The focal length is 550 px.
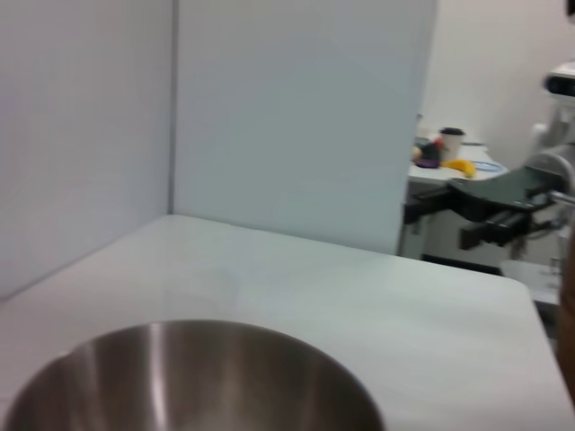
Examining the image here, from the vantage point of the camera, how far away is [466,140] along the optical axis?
2460 mm

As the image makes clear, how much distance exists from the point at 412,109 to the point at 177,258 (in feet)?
1.354

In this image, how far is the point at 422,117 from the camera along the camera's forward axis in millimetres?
2477

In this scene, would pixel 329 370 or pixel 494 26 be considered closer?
pixel 329 370

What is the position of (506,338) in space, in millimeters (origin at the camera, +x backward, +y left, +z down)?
(-648, -264, 143)

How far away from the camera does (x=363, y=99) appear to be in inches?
33.04

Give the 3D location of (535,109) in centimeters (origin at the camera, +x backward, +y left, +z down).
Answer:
(-235.9, -108.3, -46.5)

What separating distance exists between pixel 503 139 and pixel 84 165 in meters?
2.123

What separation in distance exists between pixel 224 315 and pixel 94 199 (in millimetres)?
260

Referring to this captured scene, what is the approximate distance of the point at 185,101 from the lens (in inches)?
35.95

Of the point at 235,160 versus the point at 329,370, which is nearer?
the point at 329,370

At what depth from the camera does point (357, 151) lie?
0.863 metres

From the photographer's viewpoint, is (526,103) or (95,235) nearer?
(95,235)

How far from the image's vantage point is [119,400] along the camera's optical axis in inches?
15.40

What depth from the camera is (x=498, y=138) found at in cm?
242.5

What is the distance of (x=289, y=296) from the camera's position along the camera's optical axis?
69.7 cm

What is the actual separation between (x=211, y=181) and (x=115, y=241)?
202mm

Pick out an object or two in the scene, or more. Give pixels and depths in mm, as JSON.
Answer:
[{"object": "cluttered desk", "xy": [433, 172], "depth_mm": 1802}]
